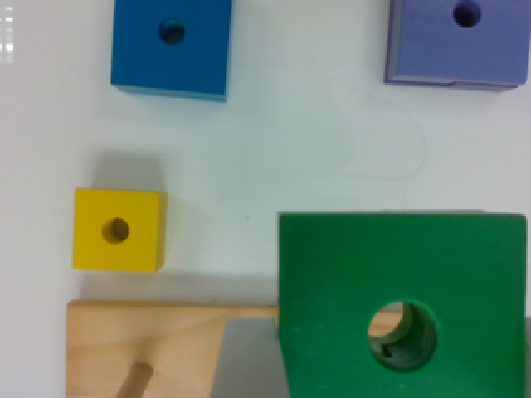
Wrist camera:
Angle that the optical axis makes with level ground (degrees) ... 87
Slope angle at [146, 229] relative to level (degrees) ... 2
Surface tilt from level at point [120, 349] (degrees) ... 2
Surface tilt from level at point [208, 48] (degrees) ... 1
